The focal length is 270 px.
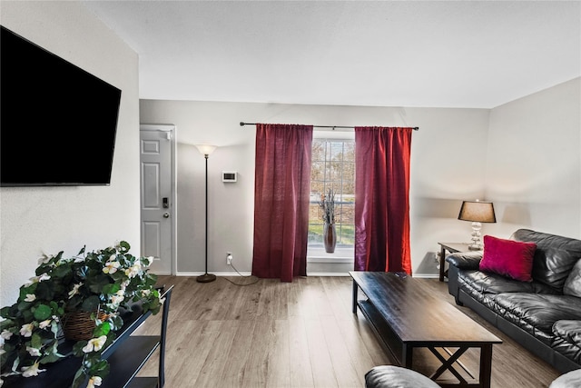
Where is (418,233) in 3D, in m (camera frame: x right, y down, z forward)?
(1.92, 0.60, 4.02)

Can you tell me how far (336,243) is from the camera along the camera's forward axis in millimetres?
4129

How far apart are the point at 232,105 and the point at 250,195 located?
51.8 inches

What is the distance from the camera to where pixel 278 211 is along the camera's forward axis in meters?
3.80

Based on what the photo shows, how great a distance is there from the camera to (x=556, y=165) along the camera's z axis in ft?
9.70

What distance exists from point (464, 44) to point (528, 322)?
7.36 ft

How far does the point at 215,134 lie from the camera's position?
3.86 m

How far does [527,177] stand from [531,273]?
50.7 inches

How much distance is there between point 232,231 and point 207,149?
122 centimetres

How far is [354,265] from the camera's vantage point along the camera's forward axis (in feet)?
12.7

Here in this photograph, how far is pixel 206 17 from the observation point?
188cm

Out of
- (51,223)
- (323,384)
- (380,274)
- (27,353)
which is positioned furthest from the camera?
(380,274)

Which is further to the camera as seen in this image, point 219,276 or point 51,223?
point 219,276

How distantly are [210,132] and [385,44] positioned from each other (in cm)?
258

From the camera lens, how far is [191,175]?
12.7 ft

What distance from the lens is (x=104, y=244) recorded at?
201cm

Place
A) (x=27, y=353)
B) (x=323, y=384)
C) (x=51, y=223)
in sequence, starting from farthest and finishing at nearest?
(x=323, y=384)
(x=51, y=223)
(x=27, y=353)

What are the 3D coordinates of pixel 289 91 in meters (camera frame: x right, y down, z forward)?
(-0.02, -1.28, 3.33)

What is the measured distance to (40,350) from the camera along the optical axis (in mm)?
1068

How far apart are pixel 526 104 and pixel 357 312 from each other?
329cm

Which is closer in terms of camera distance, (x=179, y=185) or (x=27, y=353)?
(x=27, y=353)

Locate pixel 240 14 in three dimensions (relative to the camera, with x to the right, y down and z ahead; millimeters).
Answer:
(-343, -1223, 1820)
